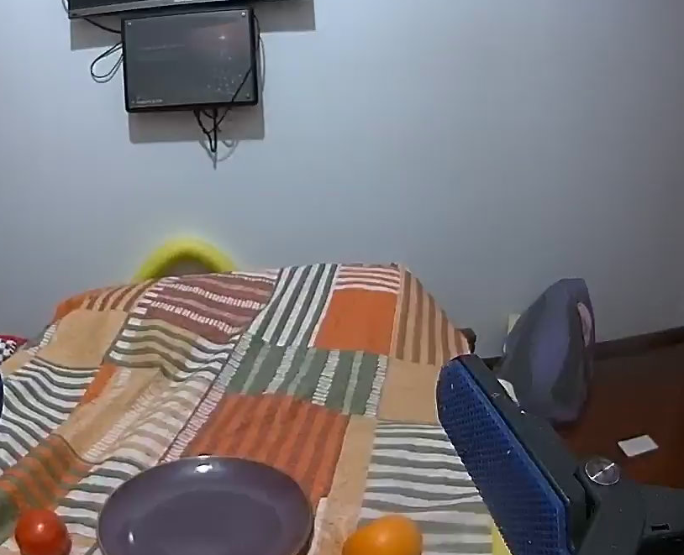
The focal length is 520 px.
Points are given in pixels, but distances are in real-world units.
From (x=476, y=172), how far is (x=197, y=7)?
3.252 ft

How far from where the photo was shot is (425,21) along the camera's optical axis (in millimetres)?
1449

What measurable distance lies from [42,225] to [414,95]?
49.98 inches

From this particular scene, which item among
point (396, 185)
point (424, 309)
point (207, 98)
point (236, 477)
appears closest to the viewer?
point (236, 477)

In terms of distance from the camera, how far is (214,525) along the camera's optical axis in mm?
436

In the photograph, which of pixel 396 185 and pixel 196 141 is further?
pixel 396 185

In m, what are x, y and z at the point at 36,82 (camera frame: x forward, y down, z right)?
(1.343, -0.611, -0.944)

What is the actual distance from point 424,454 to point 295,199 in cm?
113.4

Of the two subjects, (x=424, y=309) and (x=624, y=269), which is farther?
(x=624, y=269)

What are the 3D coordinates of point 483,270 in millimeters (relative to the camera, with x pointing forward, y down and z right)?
(1718, -14, 482)

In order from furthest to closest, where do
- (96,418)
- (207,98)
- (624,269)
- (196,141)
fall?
(624,269), (196,141), (207,98), (96,418)

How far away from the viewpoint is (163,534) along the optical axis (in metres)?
0.415

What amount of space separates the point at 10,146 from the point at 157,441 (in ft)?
4.436

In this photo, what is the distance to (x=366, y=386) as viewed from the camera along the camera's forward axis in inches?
27.03

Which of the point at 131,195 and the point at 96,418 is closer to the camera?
the point at 96,418

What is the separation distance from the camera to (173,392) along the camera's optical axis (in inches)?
25.24

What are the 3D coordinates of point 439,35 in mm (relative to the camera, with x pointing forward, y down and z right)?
(1467, -725, 334)

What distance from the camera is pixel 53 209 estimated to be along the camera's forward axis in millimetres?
1475

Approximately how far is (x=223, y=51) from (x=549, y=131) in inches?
42.67

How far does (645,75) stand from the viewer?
1591mm

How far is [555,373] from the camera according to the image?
1494mm

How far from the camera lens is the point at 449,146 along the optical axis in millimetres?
1575

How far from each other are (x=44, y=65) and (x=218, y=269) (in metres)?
0.871
